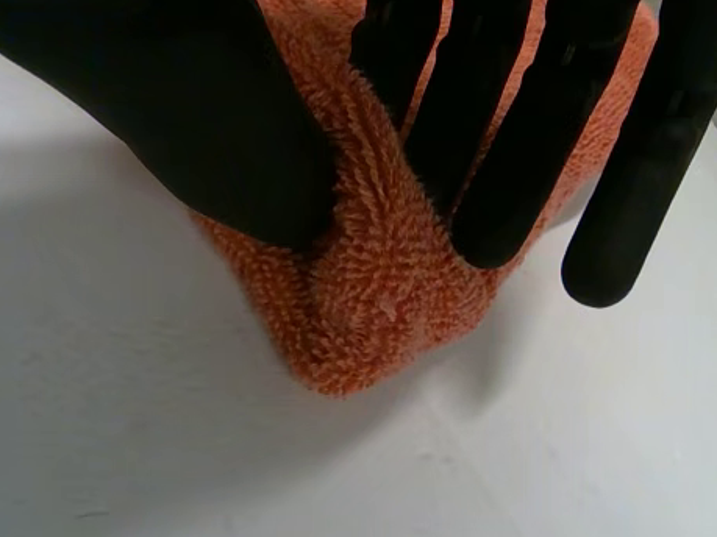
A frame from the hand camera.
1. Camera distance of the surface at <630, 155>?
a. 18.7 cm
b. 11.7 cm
b.
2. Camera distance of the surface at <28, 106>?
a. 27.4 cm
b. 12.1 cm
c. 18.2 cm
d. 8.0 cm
b.
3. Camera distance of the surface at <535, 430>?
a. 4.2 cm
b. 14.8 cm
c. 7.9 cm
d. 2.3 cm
b.
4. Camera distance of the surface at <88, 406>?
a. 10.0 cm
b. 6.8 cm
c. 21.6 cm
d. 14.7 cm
a.
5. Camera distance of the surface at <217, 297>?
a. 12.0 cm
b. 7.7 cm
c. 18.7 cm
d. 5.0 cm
a.
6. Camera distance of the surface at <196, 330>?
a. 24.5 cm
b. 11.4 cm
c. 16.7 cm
b.
